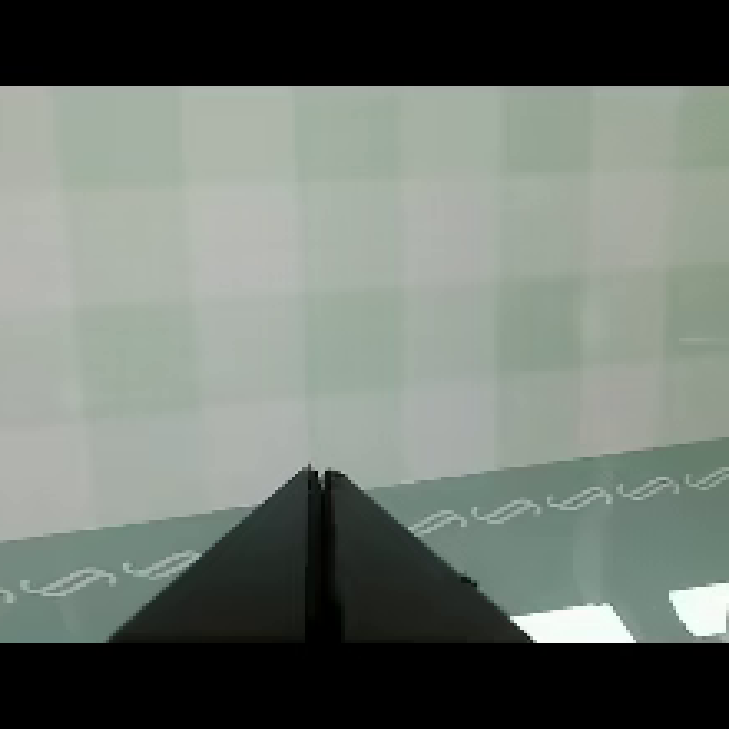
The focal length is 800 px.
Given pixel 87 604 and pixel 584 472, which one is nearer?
pixel 87 604

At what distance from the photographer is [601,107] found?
0.317 metres

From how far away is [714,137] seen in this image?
33.6cm

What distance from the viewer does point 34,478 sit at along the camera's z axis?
271mm

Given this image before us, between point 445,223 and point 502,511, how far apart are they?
122 millimetres

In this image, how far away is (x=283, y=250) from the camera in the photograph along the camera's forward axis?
0.937ft

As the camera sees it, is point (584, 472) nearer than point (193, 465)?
No

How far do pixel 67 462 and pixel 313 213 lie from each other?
12.3 cm

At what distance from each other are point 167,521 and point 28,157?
0.134m

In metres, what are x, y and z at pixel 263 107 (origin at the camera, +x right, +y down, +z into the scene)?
(-0.035, -0.089, 0.275)

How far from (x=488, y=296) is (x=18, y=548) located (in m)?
0.197

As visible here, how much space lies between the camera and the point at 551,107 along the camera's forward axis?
31.0 cm

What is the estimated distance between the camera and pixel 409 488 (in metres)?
0.319

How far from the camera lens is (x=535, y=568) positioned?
345mm

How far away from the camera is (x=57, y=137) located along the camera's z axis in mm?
256

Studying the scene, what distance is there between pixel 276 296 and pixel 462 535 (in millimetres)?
127

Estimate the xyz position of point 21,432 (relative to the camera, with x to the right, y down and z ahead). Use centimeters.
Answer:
(-11.7, 2.3, 26.7)

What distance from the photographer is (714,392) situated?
0.360m

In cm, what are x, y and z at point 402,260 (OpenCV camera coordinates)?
(1.4, -3.9, 30.1)

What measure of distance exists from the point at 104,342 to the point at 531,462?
17.8cm
